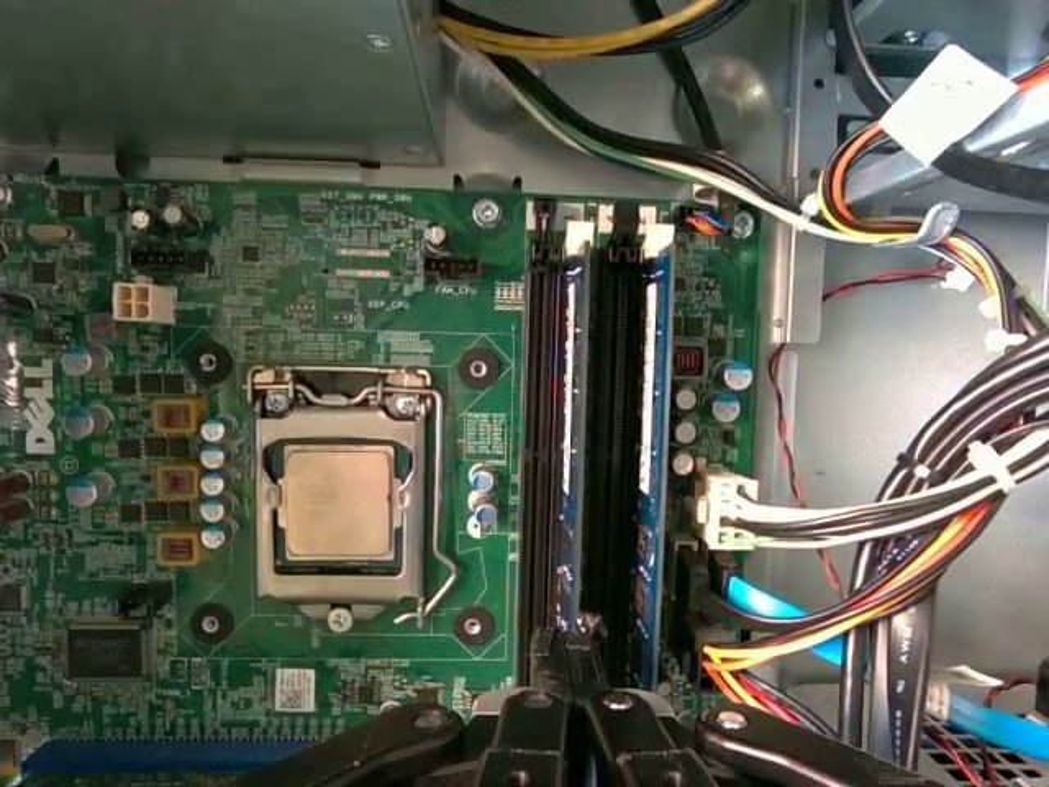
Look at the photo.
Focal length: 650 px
**Question:** For a 5.5 cm opening, is the processor socket seen at (x=336, y=507) narrow enough?
A: Yes
B: No
**Answer:** A

**Question:** How much distance separates the camera from the metal box seen at (x=212, y=74)?
A: 7.4 cm
B: 12.9 cm
**Answer:** B

